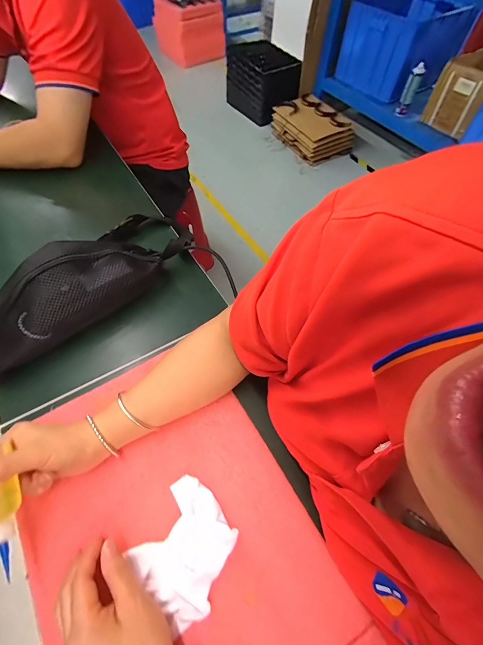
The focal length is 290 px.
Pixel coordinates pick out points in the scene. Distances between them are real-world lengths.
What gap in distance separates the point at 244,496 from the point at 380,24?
2117mm

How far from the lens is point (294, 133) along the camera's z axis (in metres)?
1.89

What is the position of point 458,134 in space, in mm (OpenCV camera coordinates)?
(1177, -1018, 1713)

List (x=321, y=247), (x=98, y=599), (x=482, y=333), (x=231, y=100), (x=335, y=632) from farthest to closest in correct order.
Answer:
(x=231, y=100), (x=335, y=632), (x=98, y=599), (x=321, y=247), (x=482, y=333)

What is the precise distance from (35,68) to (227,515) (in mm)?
789

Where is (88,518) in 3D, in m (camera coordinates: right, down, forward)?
(-0.167, 0.215, 0.305)

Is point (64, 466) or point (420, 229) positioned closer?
point (420, 229)

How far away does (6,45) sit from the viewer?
69.1 centimetres

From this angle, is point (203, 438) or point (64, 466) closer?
point (64, 466)

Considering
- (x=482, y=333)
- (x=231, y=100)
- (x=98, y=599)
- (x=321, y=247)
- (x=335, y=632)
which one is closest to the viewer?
(x=482, y=333)

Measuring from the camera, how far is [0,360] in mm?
372

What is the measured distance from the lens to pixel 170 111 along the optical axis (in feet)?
2.71

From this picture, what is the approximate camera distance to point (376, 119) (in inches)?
76.62

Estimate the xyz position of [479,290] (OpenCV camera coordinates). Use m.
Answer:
(0.109, -0.014, 0.141)

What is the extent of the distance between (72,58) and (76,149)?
143mm

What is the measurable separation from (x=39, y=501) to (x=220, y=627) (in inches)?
9.10

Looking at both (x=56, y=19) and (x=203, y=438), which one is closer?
(x=203, y=438)

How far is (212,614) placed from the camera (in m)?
0.26

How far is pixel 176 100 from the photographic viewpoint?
2.34 metres

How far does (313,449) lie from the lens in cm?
24.4

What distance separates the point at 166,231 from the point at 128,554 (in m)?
0.49

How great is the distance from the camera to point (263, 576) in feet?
0.93

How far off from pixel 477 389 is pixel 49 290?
1.511 feet
